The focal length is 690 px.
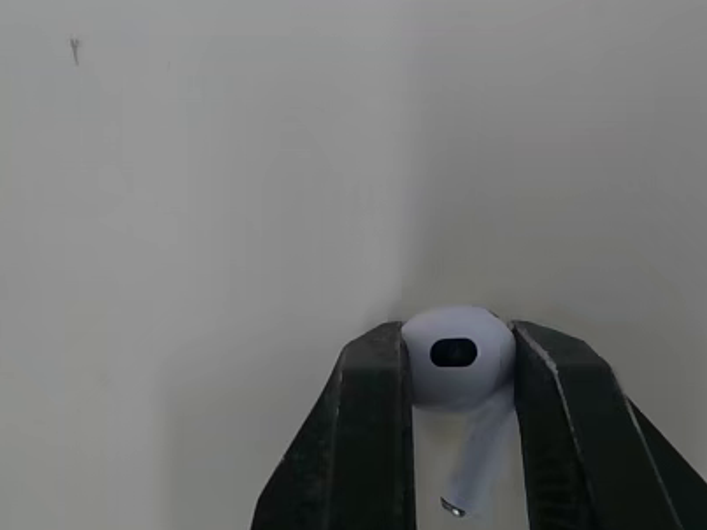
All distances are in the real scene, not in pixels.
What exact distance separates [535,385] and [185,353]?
0.052 meters

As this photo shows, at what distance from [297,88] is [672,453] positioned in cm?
6.6

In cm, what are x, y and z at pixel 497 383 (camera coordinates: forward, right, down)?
(9.3, 2.0, 1.6)

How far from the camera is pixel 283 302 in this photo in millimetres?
102

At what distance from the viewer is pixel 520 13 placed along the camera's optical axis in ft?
0.300

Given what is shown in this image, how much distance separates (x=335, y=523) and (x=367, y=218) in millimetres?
48

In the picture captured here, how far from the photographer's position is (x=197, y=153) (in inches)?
3.91

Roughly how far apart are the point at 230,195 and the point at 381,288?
2.6 centimetres

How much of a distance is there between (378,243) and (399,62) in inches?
1.00

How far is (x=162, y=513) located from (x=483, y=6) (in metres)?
0.090

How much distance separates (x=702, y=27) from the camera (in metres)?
0.090

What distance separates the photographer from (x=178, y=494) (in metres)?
0.108

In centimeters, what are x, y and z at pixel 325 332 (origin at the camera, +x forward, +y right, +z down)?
(10.2, -0.4, 1.0)

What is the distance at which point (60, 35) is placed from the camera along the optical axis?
99 mm

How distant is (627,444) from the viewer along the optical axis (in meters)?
0.066

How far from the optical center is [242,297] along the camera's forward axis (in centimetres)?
10.2

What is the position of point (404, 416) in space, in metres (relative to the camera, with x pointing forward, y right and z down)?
(0.072, 0.005, 0.016)

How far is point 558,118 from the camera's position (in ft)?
0.307
